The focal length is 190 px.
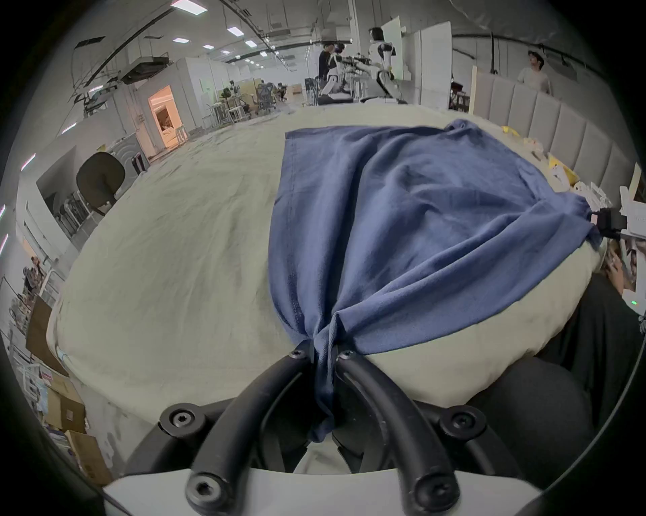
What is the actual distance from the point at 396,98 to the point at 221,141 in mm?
2937

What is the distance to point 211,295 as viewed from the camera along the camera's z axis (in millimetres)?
135

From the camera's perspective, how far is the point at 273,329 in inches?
4.53

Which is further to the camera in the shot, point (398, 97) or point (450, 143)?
point (398, 97)

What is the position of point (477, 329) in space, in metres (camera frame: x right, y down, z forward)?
(0.104, 0.048, 0.097)

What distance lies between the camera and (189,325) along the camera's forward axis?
0.119 meters

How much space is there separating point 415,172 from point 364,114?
496 millimetres

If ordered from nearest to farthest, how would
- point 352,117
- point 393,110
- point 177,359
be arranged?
1. point 177,359
2. point 352,117
3. point 393,110

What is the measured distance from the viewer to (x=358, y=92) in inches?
107.83

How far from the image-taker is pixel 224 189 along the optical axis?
0.246m

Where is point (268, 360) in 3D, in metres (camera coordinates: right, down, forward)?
(-0.033, 0.061, 0.102)

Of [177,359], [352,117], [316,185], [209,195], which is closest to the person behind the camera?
[177,359]

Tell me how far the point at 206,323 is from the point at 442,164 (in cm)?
33.5

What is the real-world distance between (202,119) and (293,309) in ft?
24.644

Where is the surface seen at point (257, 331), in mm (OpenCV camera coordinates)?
(-43, 47, 115)

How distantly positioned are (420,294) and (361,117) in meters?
0.582

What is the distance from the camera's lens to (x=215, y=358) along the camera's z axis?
10.3cm

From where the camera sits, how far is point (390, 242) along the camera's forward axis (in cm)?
14.0

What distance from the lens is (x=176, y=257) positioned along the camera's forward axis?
169 millimetres

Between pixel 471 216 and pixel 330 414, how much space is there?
20.3 cm

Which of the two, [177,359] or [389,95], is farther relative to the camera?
[389,95]

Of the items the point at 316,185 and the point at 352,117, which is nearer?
the point at 316,185

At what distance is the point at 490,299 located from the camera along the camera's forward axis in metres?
0.102
